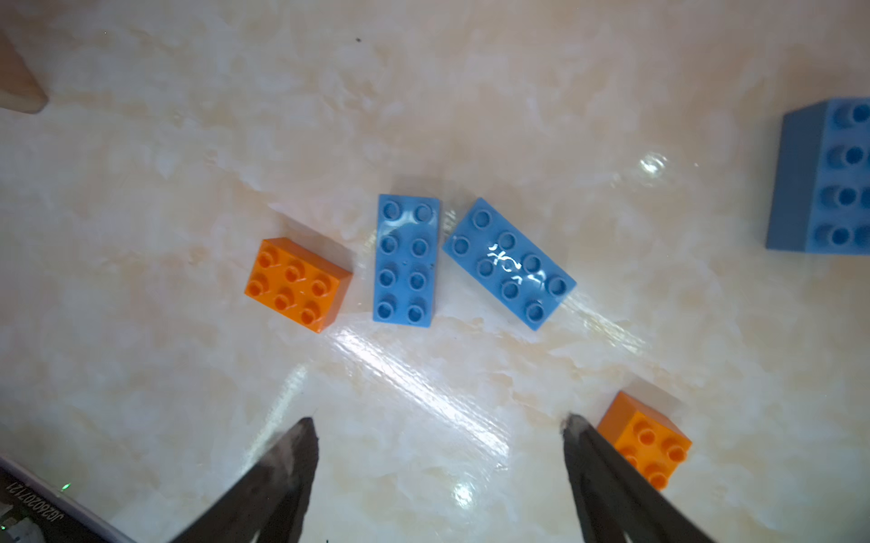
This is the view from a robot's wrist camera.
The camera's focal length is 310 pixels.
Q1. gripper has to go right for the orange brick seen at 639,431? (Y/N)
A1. Y

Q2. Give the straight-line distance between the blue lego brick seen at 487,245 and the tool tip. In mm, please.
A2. 89

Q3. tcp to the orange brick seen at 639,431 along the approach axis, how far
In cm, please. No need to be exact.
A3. 4

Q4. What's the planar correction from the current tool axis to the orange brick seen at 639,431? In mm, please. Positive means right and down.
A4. (106, 54)

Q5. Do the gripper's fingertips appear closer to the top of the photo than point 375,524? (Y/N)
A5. Y

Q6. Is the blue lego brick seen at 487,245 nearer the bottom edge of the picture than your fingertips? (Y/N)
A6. N

